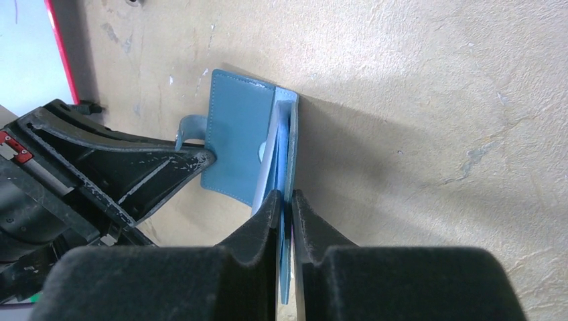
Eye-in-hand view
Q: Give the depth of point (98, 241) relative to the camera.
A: 0.198 metres
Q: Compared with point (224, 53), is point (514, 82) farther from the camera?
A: no
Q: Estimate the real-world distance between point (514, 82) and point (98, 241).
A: 0.257 metres
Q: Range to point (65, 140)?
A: 0.190 metres
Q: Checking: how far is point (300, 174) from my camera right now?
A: 0.209 metres
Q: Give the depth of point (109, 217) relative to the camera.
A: 0.210 metres
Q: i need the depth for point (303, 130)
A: 0.198 metres
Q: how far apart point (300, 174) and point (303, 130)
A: 0.033 metres
